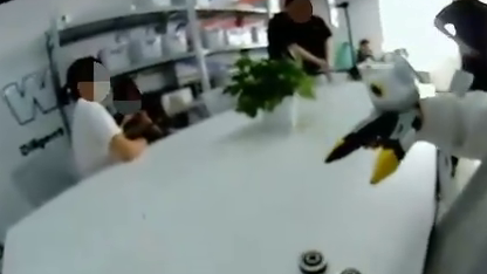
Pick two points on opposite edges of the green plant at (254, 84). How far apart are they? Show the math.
Physical size ≈ 29.7 cm
Endpoints: (228, 93), (303, 69)
Size in pixels = √((303 - 228)² + (93 - 69)²) = 79 px
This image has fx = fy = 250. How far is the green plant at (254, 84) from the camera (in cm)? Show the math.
Depth = focal length × physical size / size in pixels = 250 × 29.7 / 79 = 94.0 cm
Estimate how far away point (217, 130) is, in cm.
112.3
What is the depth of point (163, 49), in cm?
206.5
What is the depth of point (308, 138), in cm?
83.3
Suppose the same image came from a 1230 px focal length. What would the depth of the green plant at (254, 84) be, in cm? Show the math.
Depth = focal length × physical size / size in pixels = 1230 × 29.7 / 79 = 462.4 cm
